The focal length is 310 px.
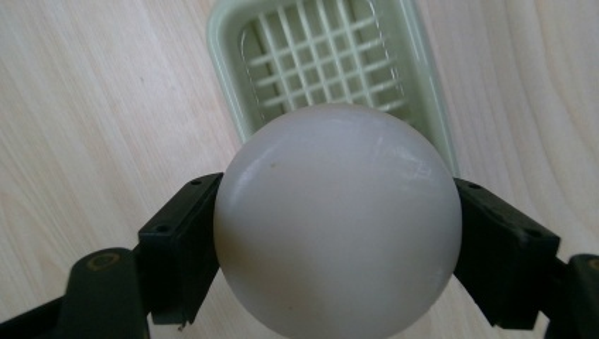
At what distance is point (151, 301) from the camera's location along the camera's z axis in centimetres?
6.9

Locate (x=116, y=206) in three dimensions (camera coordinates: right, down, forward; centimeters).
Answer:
(-10.3, 2.1, 17.3)

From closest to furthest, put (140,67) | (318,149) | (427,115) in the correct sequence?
(318,149) < (427,115) < (140,67)

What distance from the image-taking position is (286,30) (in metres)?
0.140

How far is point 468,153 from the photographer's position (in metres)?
0.163

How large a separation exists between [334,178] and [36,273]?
0.206m

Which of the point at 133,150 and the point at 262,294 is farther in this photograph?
the point at 133,150

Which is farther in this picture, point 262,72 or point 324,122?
point 262,72

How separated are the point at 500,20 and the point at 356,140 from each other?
13.7 cm

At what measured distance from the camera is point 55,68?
161mm

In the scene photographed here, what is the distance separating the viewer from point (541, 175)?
0.164m

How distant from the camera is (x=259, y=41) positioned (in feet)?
0.458

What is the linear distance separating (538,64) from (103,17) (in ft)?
0.730

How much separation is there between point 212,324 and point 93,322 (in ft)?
0.504

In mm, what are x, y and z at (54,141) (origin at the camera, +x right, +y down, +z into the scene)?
(-134, -15, 167)

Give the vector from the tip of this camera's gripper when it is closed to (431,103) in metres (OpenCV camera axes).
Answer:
(0.049, -0.035, 0.022)

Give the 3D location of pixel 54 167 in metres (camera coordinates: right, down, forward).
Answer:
(-0.136, -0.001, 0.170)

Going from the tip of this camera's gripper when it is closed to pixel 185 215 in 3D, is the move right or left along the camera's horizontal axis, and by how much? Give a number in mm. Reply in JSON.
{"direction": "left", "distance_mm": 35}

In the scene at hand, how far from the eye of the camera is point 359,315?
0.076 metres

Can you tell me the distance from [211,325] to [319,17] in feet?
0.593

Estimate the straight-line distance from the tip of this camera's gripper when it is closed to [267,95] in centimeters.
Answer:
5.6

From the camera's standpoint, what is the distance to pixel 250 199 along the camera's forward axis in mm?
73

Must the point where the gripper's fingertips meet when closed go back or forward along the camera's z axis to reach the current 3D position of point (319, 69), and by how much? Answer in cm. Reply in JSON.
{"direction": "forward", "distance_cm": 3.3}

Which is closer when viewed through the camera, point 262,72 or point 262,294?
point 262,294

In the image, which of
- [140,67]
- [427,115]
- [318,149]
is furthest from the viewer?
[140,67]

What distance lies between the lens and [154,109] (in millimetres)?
163
